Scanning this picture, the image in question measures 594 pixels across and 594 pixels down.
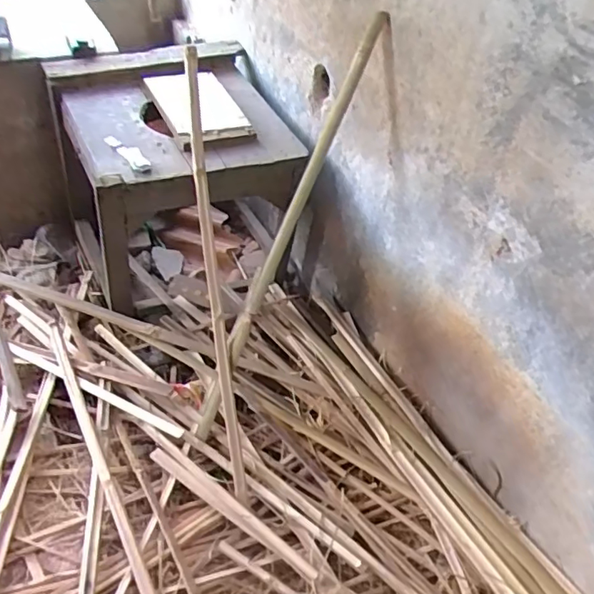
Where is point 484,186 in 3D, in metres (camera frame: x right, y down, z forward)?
(0.274, -0.161, 0.821)

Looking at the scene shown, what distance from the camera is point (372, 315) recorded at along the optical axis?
119.9 cm

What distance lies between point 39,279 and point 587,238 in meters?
1.063

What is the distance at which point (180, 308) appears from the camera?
123.6 cm

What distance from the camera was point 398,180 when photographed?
972mm

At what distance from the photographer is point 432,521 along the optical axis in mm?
968

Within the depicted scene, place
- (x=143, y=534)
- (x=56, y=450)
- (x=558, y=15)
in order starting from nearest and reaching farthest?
(x=558, y=15) → (x=143, y=534) → (x=56, y=450)

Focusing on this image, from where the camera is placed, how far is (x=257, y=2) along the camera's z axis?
113.7 centimetres

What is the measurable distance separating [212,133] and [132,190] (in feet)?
0.623

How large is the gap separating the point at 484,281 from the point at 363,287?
353mm

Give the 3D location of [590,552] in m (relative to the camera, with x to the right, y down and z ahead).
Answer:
(0.450, 0.391, 0.860)

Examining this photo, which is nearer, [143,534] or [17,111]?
[143,534]

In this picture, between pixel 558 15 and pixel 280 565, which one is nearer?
pixel 558 15

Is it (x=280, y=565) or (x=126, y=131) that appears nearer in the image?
(x=280, y=565)

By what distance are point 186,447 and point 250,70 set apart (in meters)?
0.788

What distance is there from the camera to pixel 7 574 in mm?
889

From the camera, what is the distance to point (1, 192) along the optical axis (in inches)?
50.04

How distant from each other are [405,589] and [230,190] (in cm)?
76.3

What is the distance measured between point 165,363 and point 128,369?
0.079m

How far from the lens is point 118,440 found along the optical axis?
1.043 m

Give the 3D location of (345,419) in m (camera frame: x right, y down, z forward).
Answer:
(0.094, 0.238, 1.092)

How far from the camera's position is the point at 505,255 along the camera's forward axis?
82.8 cm

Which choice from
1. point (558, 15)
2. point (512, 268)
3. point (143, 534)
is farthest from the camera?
point (143, 534)
